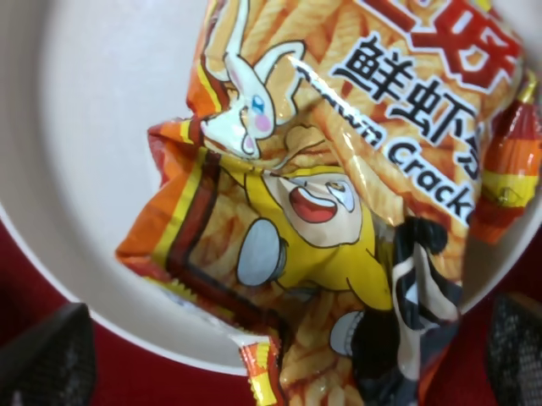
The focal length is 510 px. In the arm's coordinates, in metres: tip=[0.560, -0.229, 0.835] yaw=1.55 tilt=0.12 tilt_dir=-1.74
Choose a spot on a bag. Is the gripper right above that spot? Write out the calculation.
Bag: at (339, 212)
Going straight down, the gripper lands at: (302, 235)
Error right in the image ≈ 0.012 m
Error up in the image ≈ 0.003 m
Image right, in the arm's axes = (cos(yaw), sin(yaw)) = (cos(1.55), sin(1.55)) = (0.021, 1.000)
Image up, in the arm's axes = (-sin(yaw), cos(yaw)) = (-1.000, 0.021)
Move = error right * image right + error up * image up = 0.012 * (0.021, 1.000) + 0.003 * (-1.000, 0.021) = (-0.003, 0.012) m
Target = tip + move = (0.560, -0.229) + (-0.003, 0.012) = (0.557, -0.217) m
Distance to move = sqrt((-0.003)^2 + 0.012^2) = 0.012 m
Lined up (within 0.02 m)? 0.012 < 0.02, so yes
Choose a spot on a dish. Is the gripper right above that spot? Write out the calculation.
Dish: at (102, 127)
Going straight down, the gripper lands at: (302, 235)
Error right in the image ≈ -0.086 m
Error up in the image ≈ 0.025 m
Image right, in the arm's axes = (cos(yaw), sin(yaw)) = (cos(1.55), sin(1.55)) = (0.021, 1.000)
Image up, in the arm's axes = (-sin(yaw), cos(yaw)) = (-1.000, 0.021)
Move = error right * image right + error up * image up = -0.086 * (0.021, 1.000) + 0.025 * (-1.000, 0.021) = (-0.027, -0.085) m
Target = tip + move = (0.560, -0.229) + (-0.027, -0.085) = (0.533, -0.314) m
Distance to move = sqrt((-0.027)^2 + (-0.085)^2) = 0.089 m
Lined up (within 0.02 m)? 0.089 >= 0.02, so no
